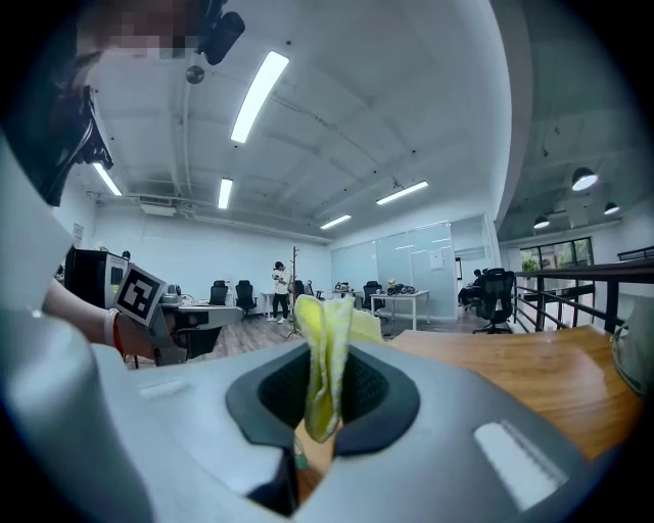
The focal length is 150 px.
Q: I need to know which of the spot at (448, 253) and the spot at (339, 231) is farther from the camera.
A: The spot at (339, 231)
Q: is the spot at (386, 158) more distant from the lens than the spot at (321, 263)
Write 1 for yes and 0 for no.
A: 0
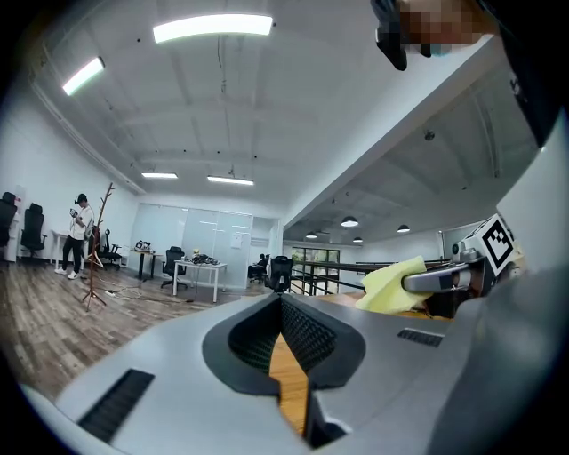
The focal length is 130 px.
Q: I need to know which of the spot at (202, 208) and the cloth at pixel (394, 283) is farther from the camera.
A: The spot at (202, 208)
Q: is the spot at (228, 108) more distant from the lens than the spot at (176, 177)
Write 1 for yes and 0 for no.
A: 0
